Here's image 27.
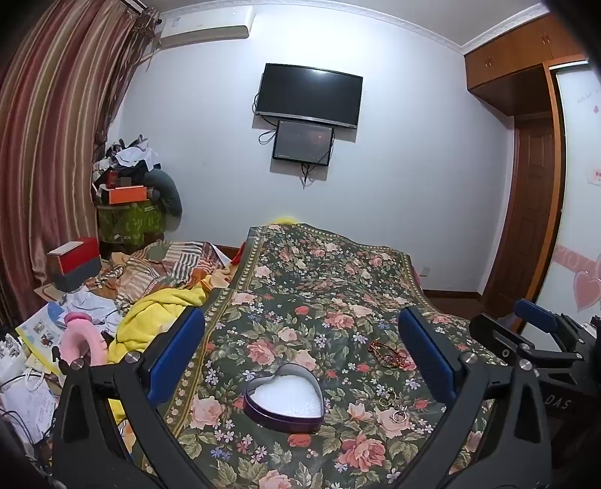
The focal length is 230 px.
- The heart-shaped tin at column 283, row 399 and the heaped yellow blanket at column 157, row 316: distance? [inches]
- approx. 13.7 inches
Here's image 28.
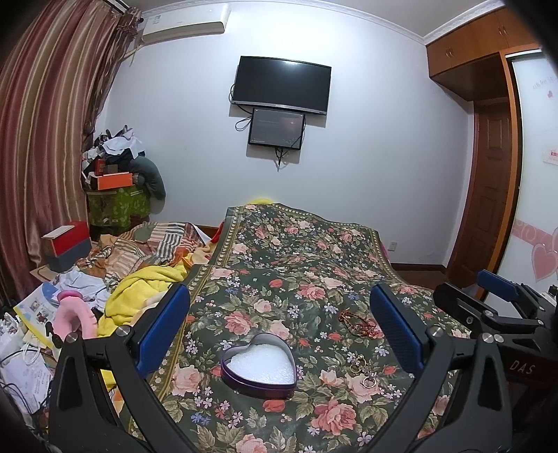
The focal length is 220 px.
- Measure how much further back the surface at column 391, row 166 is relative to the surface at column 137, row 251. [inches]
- approx. 33.1 inches
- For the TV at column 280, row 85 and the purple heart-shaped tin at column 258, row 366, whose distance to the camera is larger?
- the TV
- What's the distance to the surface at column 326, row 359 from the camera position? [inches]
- approx. 11.3 inches
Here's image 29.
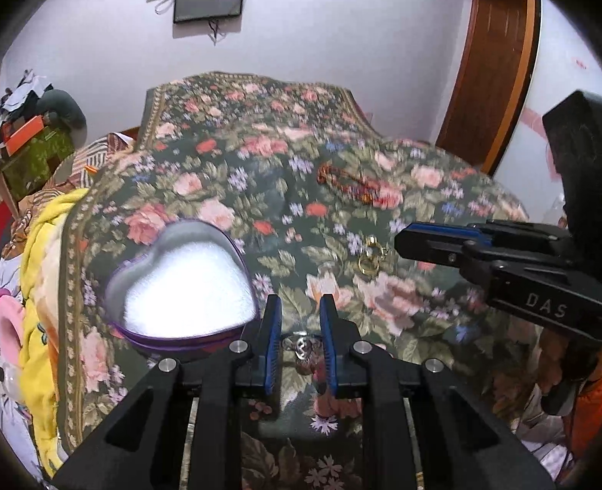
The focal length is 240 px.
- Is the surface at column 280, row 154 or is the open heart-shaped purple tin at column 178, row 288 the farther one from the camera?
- the surface at column 280, row 154
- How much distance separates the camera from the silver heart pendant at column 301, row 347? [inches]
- approx. 5.5 inches
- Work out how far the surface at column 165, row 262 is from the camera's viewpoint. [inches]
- approx. 5.8 inches
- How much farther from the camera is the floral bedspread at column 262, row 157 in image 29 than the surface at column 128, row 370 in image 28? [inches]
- 8.5 inches
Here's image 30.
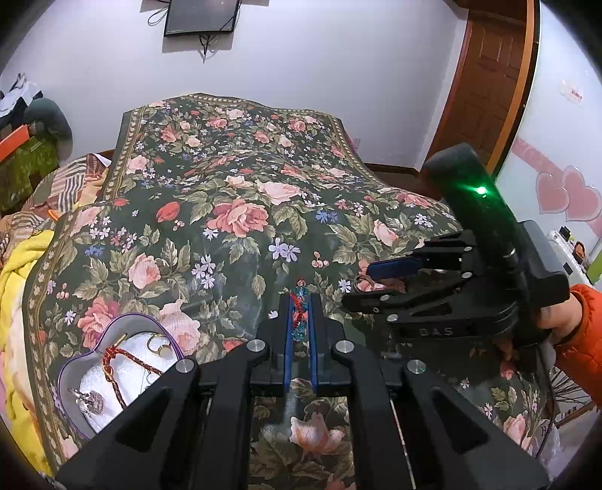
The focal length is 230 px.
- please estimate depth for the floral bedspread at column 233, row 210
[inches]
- approx. 9.0 inches
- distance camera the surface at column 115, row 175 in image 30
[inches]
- approx. 14.1 inches
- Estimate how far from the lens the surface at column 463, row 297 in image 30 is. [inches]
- approx. 4.2 inches
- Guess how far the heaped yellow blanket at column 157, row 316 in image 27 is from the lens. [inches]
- approx. 16.6 inches
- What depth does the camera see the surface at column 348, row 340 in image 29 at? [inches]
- approx. 3.3 inches
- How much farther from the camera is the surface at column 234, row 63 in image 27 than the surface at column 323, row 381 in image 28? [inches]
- 44.0 inches
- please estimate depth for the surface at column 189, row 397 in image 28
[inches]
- approx. 7.8 inches
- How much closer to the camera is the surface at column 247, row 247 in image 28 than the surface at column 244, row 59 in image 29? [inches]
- 13.7 inches
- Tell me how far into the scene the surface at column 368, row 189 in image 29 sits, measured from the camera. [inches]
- approx. 10.8 inches
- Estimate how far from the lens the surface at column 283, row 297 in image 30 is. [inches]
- approx. 4.5 inches
